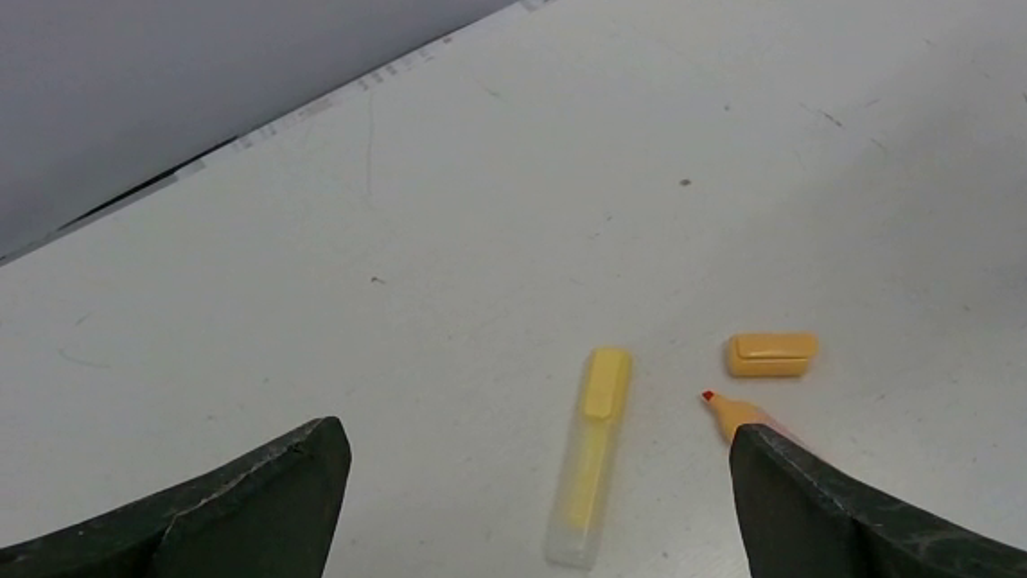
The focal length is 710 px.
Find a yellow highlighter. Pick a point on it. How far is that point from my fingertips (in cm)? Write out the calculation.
Where the fingertips would meet: at (535, 437), depth ~ 14.9 cm
Yellow highlighter: at (577, 517), depth ~ 34.7 cm
Ahead = object depth - fingertip depth = 34.7 - 14.9 = 19.8 cm
Right of the fingertips ~ 1.3 cm
Down from the fingertips ~ 6.2 cm
Total distance = sqrt(ahead**2 + right**2 + down**2) = sqrt(19.8**2 + 1.3**2 + 6.2**2) = 20.8 cm
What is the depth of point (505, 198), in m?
0.463
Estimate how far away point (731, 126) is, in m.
0.474
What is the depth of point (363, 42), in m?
0.543
